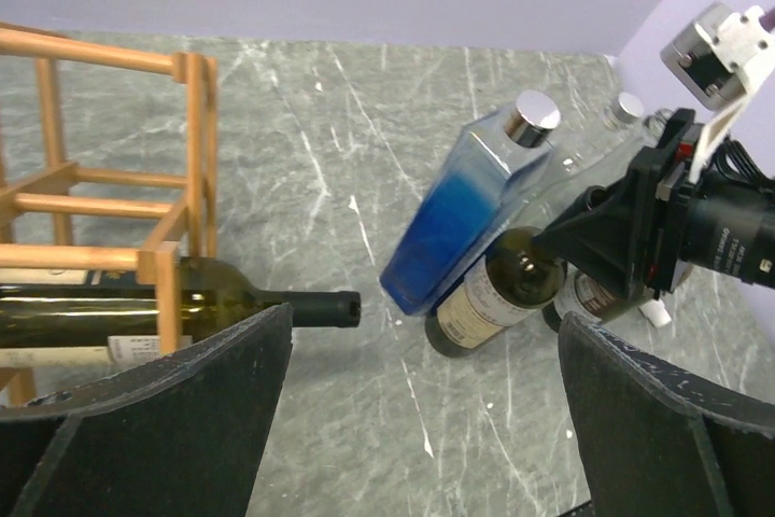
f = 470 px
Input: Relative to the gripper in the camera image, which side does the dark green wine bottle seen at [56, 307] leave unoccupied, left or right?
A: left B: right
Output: B: right
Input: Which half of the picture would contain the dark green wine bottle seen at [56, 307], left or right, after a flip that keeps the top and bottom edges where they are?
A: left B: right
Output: B: right
